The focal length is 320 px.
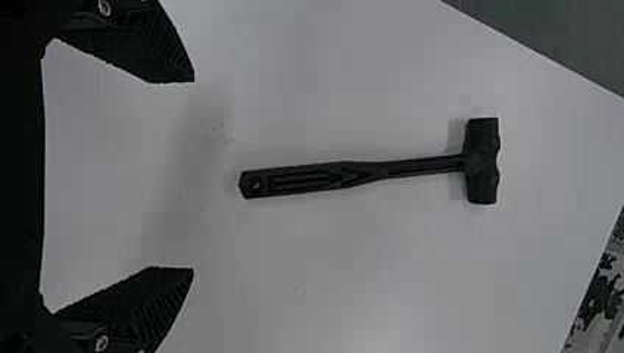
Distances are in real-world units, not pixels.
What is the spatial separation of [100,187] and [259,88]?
0.129 m

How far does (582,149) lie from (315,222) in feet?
0.847

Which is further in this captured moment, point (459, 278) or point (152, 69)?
point (459, 278)

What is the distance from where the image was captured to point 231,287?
24.6 centimetres

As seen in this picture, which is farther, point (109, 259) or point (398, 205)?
point (398, 205)

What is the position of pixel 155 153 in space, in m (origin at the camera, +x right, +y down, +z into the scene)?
(-0.109, -0.015, 0.221)

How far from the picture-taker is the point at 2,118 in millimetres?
82

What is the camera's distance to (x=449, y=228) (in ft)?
0.909

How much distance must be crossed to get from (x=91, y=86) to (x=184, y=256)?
0.132m

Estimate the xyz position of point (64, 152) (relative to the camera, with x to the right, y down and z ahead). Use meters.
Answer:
(-0.165, -0.015, 0.210)

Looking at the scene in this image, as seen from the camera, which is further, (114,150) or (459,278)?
(459,278)

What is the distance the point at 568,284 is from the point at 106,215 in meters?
0.415

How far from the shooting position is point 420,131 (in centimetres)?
25.9

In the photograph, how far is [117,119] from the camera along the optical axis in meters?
0.214

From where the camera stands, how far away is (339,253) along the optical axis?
26.0cm

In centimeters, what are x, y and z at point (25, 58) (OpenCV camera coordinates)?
(-7.7, -3.1, 8.5)

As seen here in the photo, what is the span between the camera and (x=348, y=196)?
25.4 centimetres

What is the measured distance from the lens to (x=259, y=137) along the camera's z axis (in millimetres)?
234

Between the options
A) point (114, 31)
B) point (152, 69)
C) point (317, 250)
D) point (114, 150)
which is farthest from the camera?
point (317, 250)

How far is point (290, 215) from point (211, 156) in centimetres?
7.4

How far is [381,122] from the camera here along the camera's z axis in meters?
0.252

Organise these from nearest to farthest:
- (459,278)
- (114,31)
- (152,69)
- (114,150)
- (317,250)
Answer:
(114,31) → (152,69) → (114,150) → (317,250) → (459,278)

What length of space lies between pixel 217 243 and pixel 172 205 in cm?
4.3
